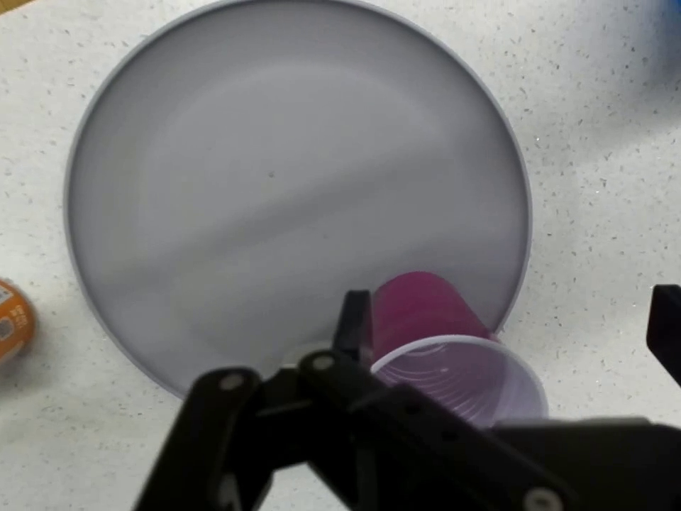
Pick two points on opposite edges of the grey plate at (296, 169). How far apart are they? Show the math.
True span ~ 25.6 cm
Edge pixels: (67, 226), (511, 135)
Apparent span = sqrt((511 - 67)**2 + (226 - 135)**2) = 453 px
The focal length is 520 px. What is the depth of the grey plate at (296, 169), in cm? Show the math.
Distance from the camera = focal length * true span / apparent span = 520 * 25.6 / 453 = 29.4 cm
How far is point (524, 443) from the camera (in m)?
0.09
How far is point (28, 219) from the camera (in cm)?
29.2
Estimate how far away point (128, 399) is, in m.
0.34
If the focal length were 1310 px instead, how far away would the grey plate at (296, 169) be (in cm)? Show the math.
Distance from the camera = focal length * true span / apparent span = 1310 * 25.6 / 453 = 74.0 cm
